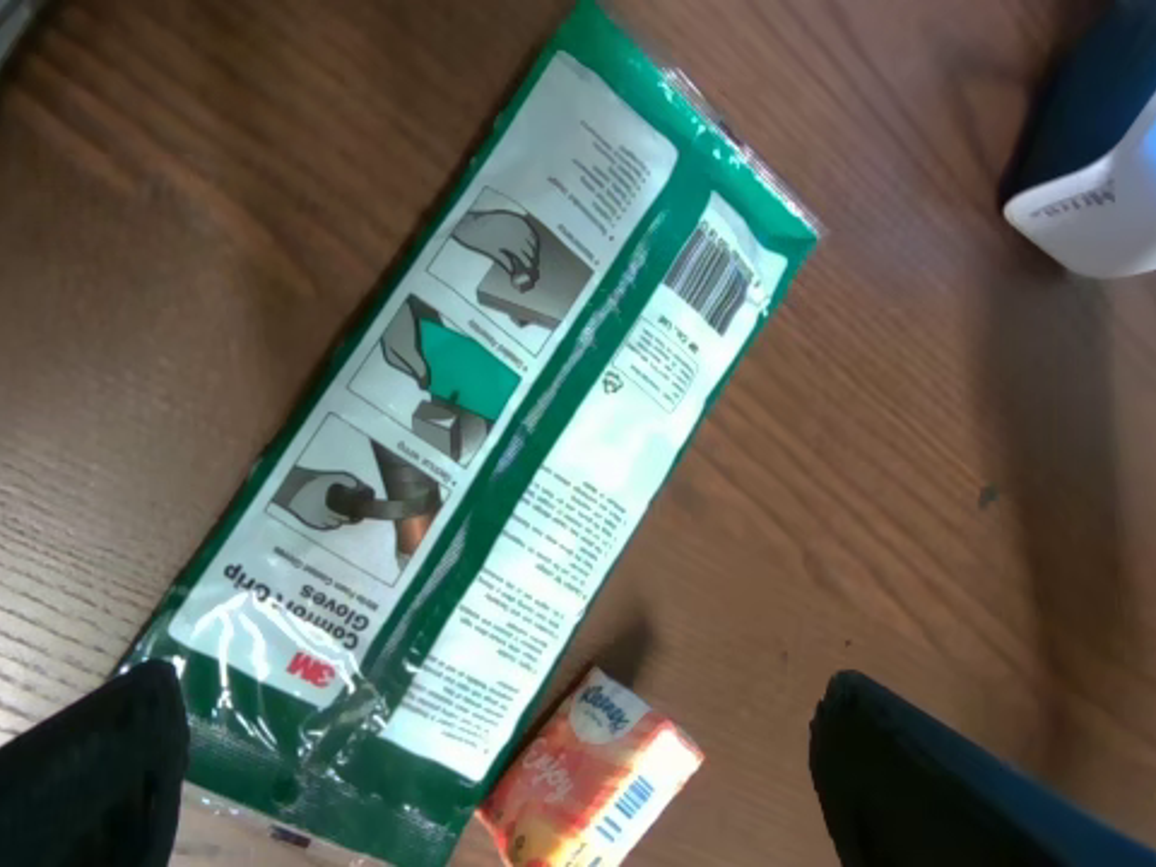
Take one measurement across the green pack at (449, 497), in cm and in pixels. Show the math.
True span ≈ 30.4 cm
Edges: (254, 810), (697, 101)
Apparent span = √((697 - 254)² + (810 - 101)²) = 836 px
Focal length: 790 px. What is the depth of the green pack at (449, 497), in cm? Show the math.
Depth = focal length · true span / apparent span = 790 · 30.4 / 836 = 28.7 cm
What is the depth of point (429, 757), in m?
0.284
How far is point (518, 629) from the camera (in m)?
0.290
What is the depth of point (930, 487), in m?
0.383
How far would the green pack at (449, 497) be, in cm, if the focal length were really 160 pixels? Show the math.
Depth = focal length · true span / apparent span = 160 · 30.4 / 836 = 5.8 cm
